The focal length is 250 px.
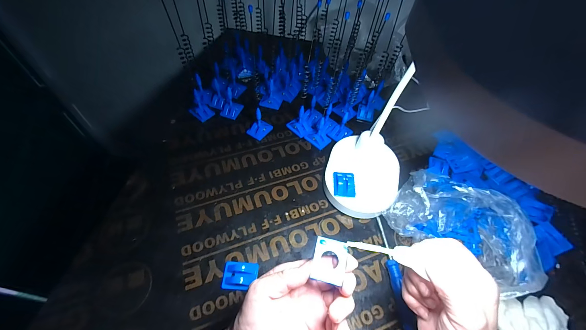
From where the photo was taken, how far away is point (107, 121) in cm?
126.3

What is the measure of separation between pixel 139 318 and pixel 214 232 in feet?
0.43

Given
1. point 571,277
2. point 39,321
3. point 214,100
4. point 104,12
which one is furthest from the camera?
point 104,12

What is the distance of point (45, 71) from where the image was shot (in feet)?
3.30

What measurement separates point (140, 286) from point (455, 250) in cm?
37.4

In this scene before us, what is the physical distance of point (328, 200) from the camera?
42.0cm

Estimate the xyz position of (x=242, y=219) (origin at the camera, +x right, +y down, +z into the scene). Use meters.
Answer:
(-0.079, 0.084, 0.393)

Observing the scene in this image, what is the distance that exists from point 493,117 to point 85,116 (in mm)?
1550

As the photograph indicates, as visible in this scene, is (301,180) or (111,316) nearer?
(111,316)

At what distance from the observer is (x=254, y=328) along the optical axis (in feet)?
0.73

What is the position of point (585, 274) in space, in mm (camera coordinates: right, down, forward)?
(420, 157, 364)

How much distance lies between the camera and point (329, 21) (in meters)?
0.51

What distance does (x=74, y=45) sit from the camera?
98.1cm

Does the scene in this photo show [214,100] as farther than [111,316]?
Yes

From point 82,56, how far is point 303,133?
1.08 metres

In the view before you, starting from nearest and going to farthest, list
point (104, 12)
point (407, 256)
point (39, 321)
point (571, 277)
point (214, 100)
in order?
1. point (407, 256)
2. point (39, 321)
3. point (571, 277)
4. point (214, 100)
5. point (104, 12)

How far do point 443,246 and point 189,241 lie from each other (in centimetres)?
32.3

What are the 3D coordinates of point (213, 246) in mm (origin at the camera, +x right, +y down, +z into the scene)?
(-115, 118, 366)

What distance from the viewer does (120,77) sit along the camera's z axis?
3.696 feet

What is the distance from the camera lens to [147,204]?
1.300 feet

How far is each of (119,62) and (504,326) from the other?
140.1 centimetres

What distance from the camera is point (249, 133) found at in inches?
19.54
